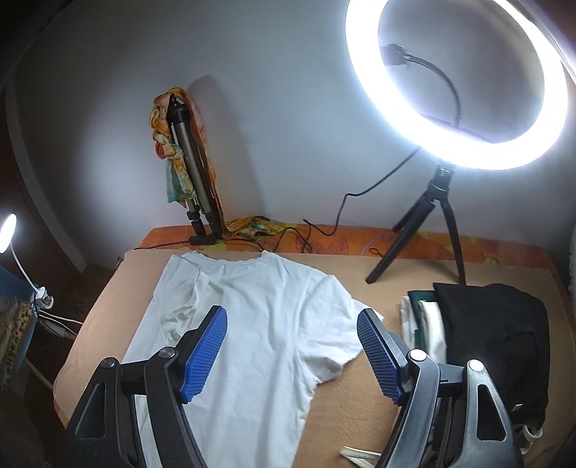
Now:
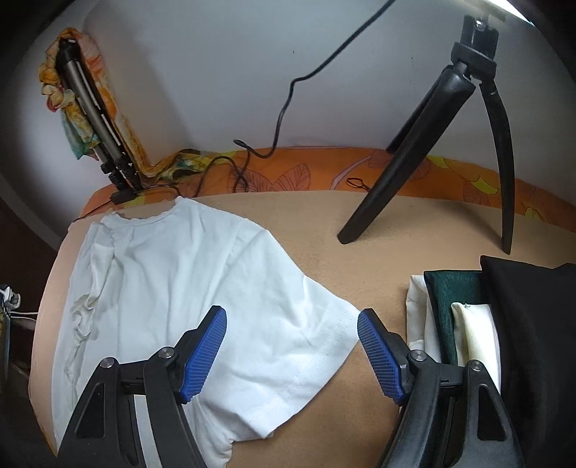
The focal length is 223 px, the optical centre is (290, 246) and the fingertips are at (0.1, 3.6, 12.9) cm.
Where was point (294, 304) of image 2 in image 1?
[349, 311]
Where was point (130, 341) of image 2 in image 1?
[238, 338]
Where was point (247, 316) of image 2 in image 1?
[325, 316]
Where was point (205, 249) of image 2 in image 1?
[291, 284]
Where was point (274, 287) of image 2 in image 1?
[338, 303]
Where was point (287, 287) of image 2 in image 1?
[345, 303]
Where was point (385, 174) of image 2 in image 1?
[392, 247]
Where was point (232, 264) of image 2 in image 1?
[311, 293]
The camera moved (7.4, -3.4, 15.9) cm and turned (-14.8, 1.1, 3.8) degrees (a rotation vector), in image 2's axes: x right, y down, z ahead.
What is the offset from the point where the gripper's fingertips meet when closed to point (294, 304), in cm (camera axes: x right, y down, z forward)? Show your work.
Same point in image 1: (349, 311)
Lens distortion: small
Without the rotation = (349, 311) rotated by (14.8, -1.1, -3.8) degrees = (344, 248)
Shift in y = 248 - 304 = -56 px
Pixels from centre = 248 - 246 = 2 px
Depth = (focal length · move down - pixels from centre · move ahead) / shift = (223 · (-3.4) - 2 · 15.9) / (-56) = (-758.2 - 31.8) / (-56) = -790 / (-56) = 14.1 cm
Right of the camera = (x - centre x) · depth / focal length = (294 - 290) · 14.1 / 223 = 0.3 cm
Down from the camera = (y - centre y) · depth / focal length = (304 - 246) · 14.1 / 223 = 3.7 cm
Offset = (right, down, depth) - fingertips = (0.3, 3.7, 14.1) - (0.1, 3.6, 12.9) = (0.2, 0.1, 1.2) cm
Would the fingertips close on that exact spot? maybe
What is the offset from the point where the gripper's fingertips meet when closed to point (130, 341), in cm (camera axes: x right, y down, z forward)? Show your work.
Same point in image 1: (238, 338)
Lens distortion: too large to triangulate
Depth by eye ≈ 14.8 cm
Right of the camera ≈ -14.4 cm
Down from the camera ≈ 8.5 cm
Offset = (right, down, depth) - fingertips = (-14.4, 8.5, 14.8) - (0.1, 3.6, 12.9) = (-14.5, 4.9, 1.9) cm
Would the fingertips close on that exact spot? no
